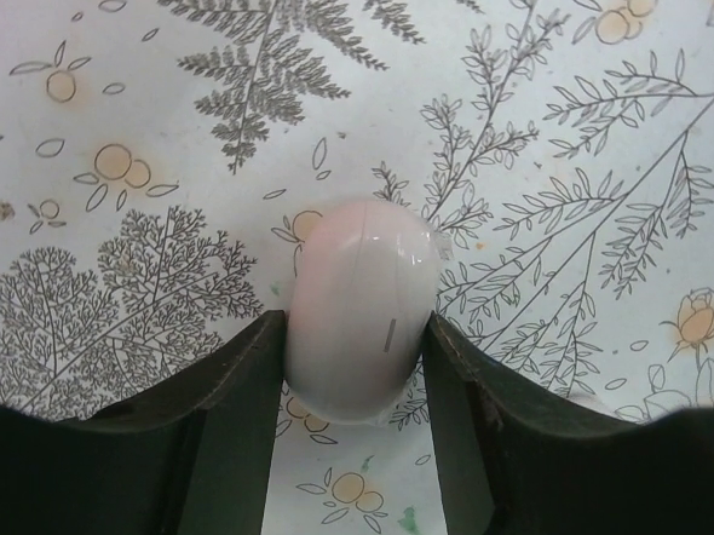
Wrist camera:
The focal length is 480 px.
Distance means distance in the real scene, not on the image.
dist pixel 502,465 to pixel 318,51:
11 centimetres
closer to viewer pixel 502,465 vs pixel 62,297:
pixel 502,465
direct distance pixel 62,297–pixel 196,292:
4 centimetres
straight-line distance pixel 704,234 to pixel 409,465:
12 centimetres
